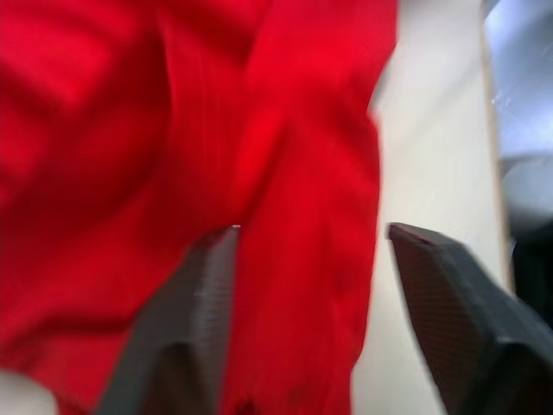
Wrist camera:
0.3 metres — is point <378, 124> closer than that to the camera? Yes.
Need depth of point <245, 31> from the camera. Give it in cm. 14.8 centimetres.
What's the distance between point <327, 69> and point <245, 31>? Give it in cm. 4.0 centimetres.
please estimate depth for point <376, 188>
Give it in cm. 14.8 centimetres.
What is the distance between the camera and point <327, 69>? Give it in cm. 15.4 centimetres.
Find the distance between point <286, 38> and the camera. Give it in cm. 15.6 centimetres.
